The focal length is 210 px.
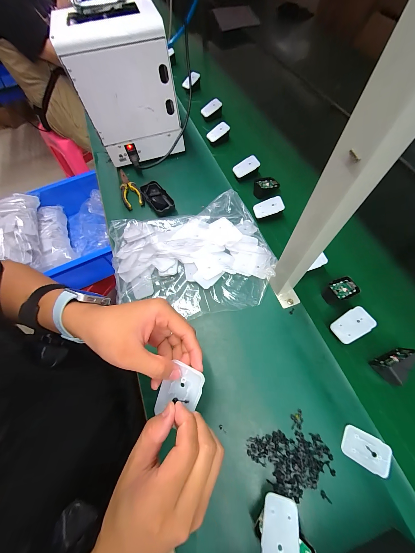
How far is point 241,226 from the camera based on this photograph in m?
0.52

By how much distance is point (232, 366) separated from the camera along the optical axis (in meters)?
0.39

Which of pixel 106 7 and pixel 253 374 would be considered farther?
pixel 106 7

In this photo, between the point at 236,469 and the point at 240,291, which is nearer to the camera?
the point at 236,469

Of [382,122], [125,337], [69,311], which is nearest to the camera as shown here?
[382,122]

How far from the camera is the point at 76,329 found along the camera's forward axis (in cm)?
23.9

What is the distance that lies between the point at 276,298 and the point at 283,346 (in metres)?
0.10

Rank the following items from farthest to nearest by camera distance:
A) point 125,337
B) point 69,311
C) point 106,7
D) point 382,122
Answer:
point 106,7
point 69,311
point 125,337
point 382,122

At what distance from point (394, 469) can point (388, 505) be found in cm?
4.5

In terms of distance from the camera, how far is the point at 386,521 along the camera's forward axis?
0.960 ft

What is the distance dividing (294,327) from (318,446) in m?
0.18

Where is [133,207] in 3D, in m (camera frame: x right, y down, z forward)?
(-0.199, -0.184, 0.577)

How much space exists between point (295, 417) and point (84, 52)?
0.77m

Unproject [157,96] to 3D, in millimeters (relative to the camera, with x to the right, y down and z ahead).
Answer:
(-118, -428, 512)

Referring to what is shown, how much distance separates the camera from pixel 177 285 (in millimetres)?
468

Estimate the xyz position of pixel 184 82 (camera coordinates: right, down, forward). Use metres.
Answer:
(-0.085, -0.721, 0.794)

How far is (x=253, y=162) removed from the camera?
58.0 centimetres

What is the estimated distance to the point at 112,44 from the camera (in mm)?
417

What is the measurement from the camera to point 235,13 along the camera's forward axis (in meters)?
1.16

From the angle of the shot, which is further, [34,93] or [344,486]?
[34,93]

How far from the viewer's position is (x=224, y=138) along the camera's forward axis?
665mm

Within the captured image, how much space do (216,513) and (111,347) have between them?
0.30 metres

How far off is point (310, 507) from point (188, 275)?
413 mm
